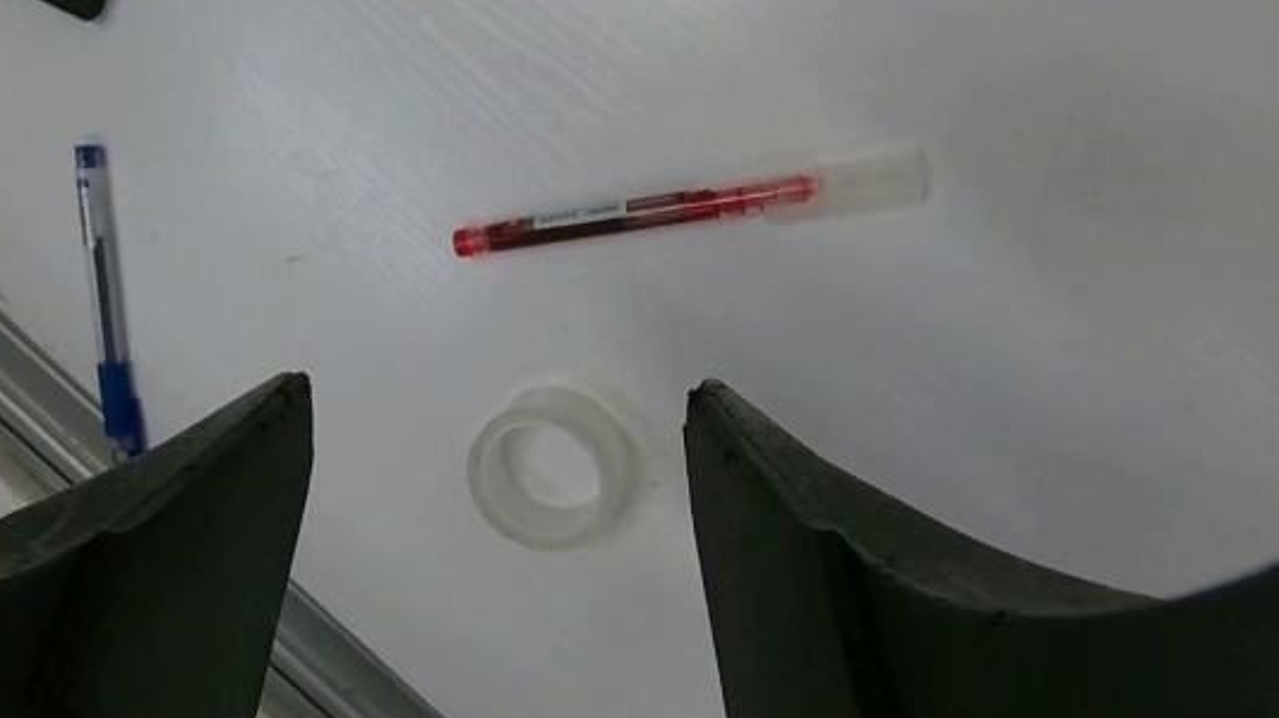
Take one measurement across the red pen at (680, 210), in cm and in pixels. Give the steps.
Actual span ≈ 14.3 cm
Edges: (453, 243), (926, 175)
Span in the image = √((926 - 453)² + (243 - 175)²) = 478 px
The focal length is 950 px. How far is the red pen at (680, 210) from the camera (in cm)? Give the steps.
Depth = focal length · actual span / span in the image = 950 · 14.3 / 478 = 28.4 cm
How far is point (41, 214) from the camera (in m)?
0.361
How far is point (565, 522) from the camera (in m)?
0.317
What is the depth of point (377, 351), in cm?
33.2
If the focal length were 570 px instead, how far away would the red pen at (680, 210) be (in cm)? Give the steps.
Depth = focal length · actual span / span in the image = 570 · 14.3 / 478 = 17.1 cm
